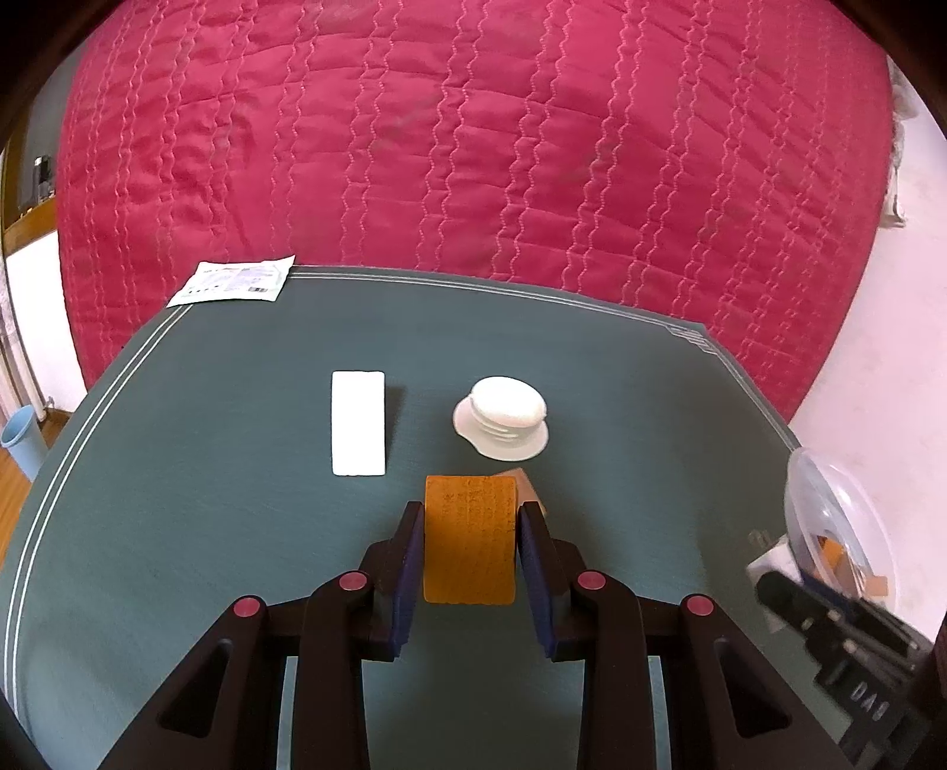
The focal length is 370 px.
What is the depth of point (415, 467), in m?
0.217
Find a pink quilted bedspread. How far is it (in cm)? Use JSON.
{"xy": [473, 135], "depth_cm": 34.2}
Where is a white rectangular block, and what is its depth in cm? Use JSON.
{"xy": [358, 422], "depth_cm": 19.8}
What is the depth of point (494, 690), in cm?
12.8
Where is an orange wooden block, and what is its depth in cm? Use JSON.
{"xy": [469, 536], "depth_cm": 11.2}
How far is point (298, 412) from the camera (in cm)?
22.9
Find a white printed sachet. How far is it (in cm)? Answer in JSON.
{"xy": [235, 281], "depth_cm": 34.1}
